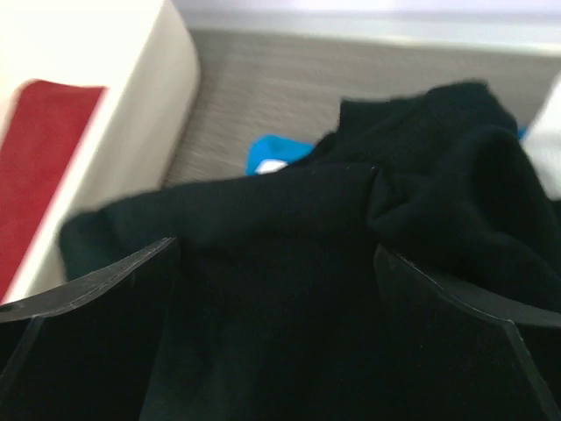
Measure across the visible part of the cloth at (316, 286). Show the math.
Actual size ≈ 14.8 cm
Opposite edges: (160, 354), (542, 189)
Apparent size = √((542 - 160)² + (354 - 189)²) = 416 px
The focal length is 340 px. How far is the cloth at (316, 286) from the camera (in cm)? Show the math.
Depth = focal length · actual size / apparent size = 340 · 14.8 / 416 = 12.1 cm
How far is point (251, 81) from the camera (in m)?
0.269
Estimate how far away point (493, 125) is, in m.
0.113
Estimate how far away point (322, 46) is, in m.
0.249
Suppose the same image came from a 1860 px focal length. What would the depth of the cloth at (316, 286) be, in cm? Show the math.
Depth = focal length · actual size / apparent size = 1860 · 14.8 / 416 = 66.2 cm
